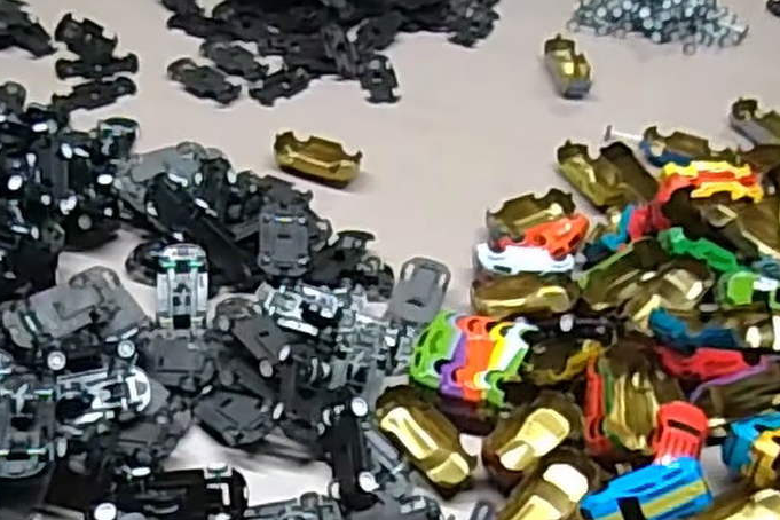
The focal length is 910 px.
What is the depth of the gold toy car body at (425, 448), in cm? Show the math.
Endpoints: (384, 391), (472, 486)
Real size ≈ 7.1 cm
Size in the image = √((472 − 384)² + (486 − 391)²) = 129 px
Distance = focal length × real size ÷ size in the image = 910 × 7.1 ÷ 129 = 50.1 cm
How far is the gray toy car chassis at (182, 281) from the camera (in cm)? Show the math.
Endpoints: (182, 242), (182, 330)
Real size ≈ 5.5 cm
Size in the image = 330 − 242 = 88 px
Distance = focal length × real size ÷ size in the image = 910 × 5.5 ÷ 88 = 56.9 cm
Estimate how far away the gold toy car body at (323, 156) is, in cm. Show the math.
Endpoints: (273, 145), (360, 172)
Real size ≈ 6.7 cm
Size in the image = √((360 − 273)² + (172 − 145)²) = 91 px
Distance = focal length × real size ÷ size in the image = 910 × 6.7 ÷ 91 = 67.0 cm
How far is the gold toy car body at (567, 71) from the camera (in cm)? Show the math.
Endpoints: (554, 35), (583, 98)
Real size ≈ 5.8 cm
Size in the image = √((583 − 554)² + (98 − 35)²) = 69 px
Distance = focal length × real size ÷ size in the image = 910 × 5.8 ÷ 69 = 76.5 cm
